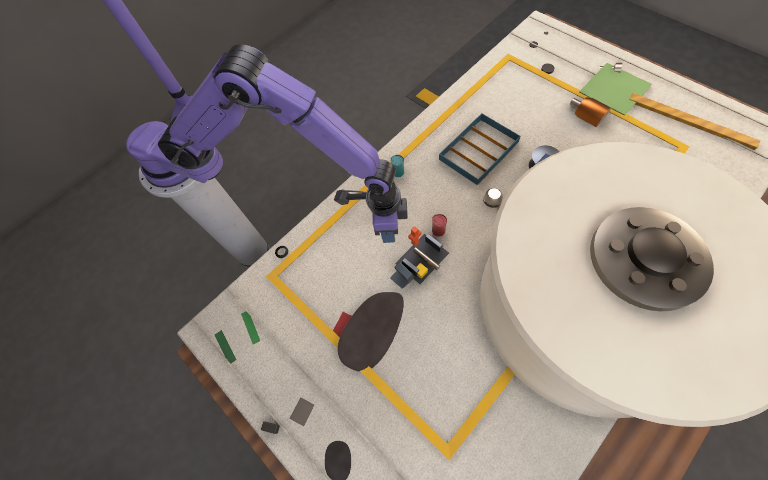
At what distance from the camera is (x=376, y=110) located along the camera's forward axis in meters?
2.27

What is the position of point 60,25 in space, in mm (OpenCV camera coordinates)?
(-1430, -948, 1735)

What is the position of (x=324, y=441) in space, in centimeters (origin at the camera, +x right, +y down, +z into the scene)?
(-12.9, 43.6, 85.0)

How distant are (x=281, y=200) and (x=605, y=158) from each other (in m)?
1.60

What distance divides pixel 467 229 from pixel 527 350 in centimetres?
39.9

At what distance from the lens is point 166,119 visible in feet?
7.76

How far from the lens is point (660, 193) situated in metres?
0.75

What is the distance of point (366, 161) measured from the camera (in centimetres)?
65.3

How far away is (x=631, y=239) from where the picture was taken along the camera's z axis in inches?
26.76

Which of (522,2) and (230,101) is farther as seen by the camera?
(522,2)

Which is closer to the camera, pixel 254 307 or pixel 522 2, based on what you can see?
pixel 254 307

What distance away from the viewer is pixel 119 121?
7.117 ft

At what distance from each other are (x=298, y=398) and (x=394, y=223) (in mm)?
463

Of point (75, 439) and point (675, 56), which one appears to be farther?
point (675, 56)

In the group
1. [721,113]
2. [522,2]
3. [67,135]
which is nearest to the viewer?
[721,113]

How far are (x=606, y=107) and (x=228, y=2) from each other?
2101mm

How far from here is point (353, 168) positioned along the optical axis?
26.66 inches

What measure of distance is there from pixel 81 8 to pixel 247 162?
0.95 meters

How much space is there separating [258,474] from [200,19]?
2276mm

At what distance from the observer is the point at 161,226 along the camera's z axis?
2036 millimetres

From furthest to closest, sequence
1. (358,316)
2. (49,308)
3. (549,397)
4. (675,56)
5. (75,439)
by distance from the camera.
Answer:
(675,56), (49,308), (75,439), (358,316), (549,397)

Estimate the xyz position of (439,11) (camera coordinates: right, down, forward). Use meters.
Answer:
(0.369, -1.519, 2.610)

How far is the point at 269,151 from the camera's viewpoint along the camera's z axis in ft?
7.21
